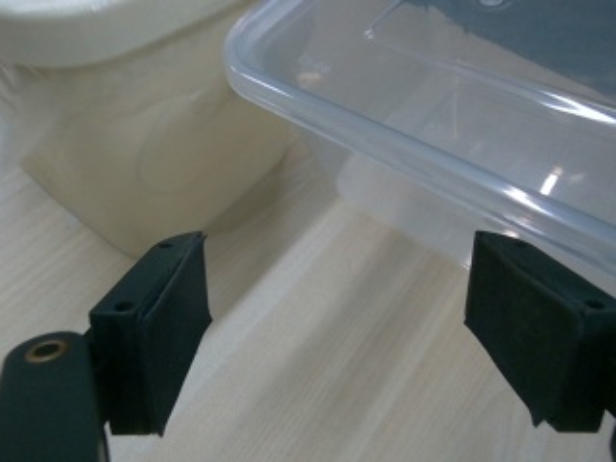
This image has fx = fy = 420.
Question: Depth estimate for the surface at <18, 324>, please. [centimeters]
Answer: about 21.3 cm

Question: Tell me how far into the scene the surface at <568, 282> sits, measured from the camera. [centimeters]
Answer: about 7.6 cm

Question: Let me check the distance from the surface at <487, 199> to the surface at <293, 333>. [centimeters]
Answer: about 15.4 cm

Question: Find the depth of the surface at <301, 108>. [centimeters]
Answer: about 13.5 cm

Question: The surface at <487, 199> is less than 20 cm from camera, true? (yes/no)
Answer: yes

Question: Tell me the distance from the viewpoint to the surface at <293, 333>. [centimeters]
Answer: about 22.8 cm

